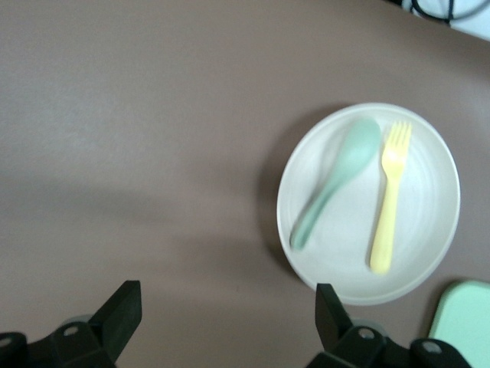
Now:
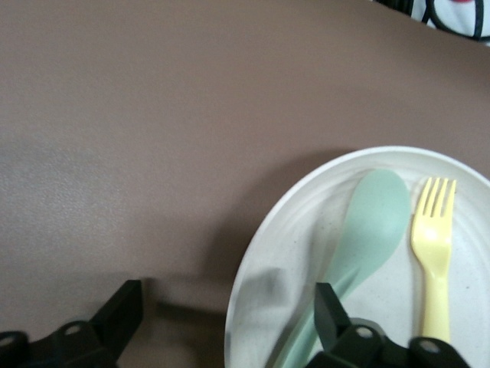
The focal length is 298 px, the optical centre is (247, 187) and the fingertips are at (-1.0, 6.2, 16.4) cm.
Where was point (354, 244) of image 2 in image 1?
[346, 162]
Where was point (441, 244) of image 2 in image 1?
[398, 162]
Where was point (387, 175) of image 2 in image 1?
[368, 121]
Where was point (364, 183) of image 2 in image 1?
[353, 127]
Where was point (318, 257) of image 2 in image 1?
[325, 170]
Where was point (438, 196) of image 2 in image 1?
[400, 133]
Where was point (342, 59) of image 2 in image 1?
[347, 43]
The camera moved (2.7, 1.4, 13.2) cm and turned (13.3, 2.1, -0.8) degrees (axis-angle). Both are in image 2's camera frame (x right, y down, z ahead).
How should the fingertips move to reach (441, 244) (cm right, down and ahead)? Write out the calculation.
Same point in image 1: (398, 162)
Lens distortion: small
Without the rotation = (398, 162) rotated by (-13.3, -2.1, 0.8) degrees = (386, 233)
Parallax in x = 386 - 441 = -55 px
Pixels from centre = 386 - 247 = 139 px
Depth = (focal length * move right - pixels from centre * move ahead) / parallax = (298 * 2.7 - 139 * 13.2) / (-55) = (804.6 - 1834.8) / (-55) = -1030.2 / (-55) = 18.7 cm
Right of the camera: about 12.3 cm
Down from the camera: about 3.6 cm
From the fingertips = (right, down, depth) - fingertips = (12.3, 3.6, 18.7) - (-1.0, 6.2, 16.4) = (13.3, -2.6, 2.3) cm
Between the fingers? no
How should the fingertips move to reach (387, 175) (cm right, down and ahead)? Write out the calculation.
Same point in image 1: (368, 121)
Lens distortion: small
Without the rotation = (368, 121) rotated by (-13.3, -2.1, 0.8) degrees = (353, 193)
Parallax in x = 353 - 387 = -34 px
Pixels from centre = 353 - 247 = 106 px
Depth = (focal length * move right - pixels from centre * move ahead) / parallax = (298 * 2.7 - 106 * 13.2) / (-34) = (804.6 - 1399.2) / (-34) = -594.6 / (-34) = 17.5 cm
Right of the camera = (x - centre x) * depth / focal length = (387 - 247) * 17.5 / 298 = 8.2 cm
Down from the camera = (y - centre y) * depth / focal length = (175 - 187) * 17.5 / 298 = -0.7 cm
From the fingertips = (right, down, depth) - fingertips = (8.2, -0.7, 17.5) - (-1.0, 6.2, 16.4) = (9.2, -6.9, 1.1) cm
Between the fingers? no
